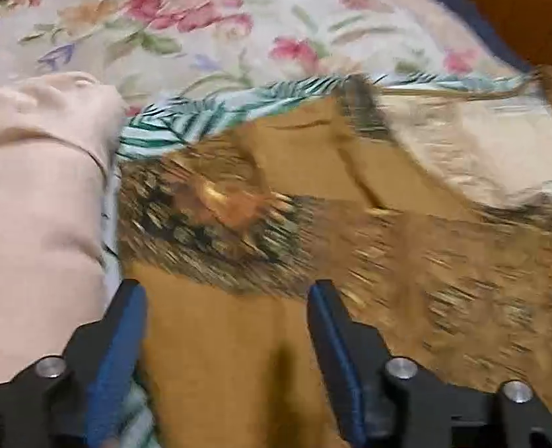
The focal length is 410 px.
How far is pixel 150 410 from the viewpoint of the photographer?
5.12 inches

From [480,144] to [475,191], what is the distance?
3.7 centimetres

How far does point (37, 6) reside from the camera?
0.69m

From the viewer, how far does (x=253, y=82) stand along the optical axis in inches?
24.28

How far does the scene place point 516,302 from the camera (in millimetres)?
168

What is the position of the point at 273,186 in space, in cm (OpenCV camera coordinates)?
(-0.1, -1.7, 18.1)

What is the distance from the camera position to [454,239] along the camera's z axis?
18.1 cm

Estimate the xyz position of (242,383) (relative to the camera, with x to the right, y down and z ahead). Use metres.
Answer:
(-0.010, 0.056, 0.135)

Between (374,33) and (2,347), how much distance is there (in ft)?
2.77

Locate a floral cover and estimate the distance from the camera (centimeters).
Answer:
[210,25], 70.1 centimeters

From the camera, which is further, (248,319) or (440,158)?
(440,158)

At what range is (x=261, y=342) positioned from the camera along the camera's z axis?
0.14 m

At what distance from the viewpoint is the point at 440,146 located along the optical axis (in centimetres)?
21.2

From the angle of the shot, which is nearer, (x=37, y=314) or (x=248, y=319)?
(x=37, y=314)

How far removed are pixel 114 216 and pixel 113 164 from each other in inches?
1.02

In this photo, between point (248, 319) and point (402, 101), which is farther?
point (402, 101)

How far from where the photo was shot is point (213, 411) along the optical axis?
12.8cm

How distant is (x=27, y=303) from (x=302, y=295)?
3.88 inches
